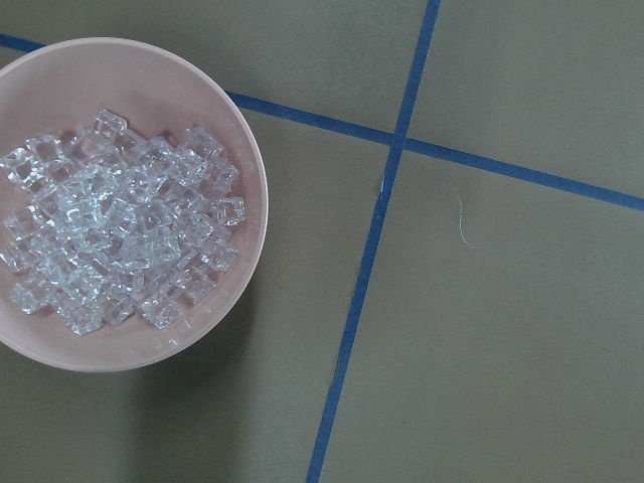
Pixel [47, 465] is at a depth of 369 millimeters.
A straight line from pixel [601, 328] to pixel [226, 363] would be 308 millimeters long.
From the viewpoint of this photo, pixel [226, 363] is 374 millimeters away.
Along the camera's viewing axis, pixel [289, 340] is 376 millimeters out.
